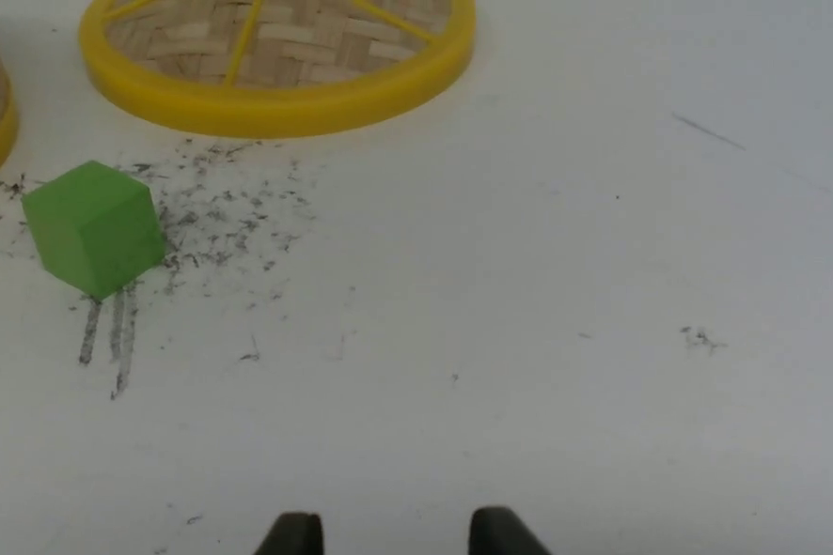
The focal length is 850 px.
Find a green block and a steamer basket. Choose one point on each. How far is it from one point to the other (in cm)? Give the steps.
Green block: at (91, 212), depth ≈ 31.2 cm
Steamer basket: at (259, 69), depth ≈ 42.5 cm
Gap across the image ≈ 10.2 cm
Depth gap = 42.5 − 31.2 = 11.3 cm
Total distance = √(gap across the image² + depth gap²) = √(10.2² + 11.3²) = 15.2 cm
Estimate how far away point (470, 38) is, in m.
0.462
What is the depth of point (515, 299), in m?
0.328
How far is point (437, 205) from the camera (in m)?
0.375
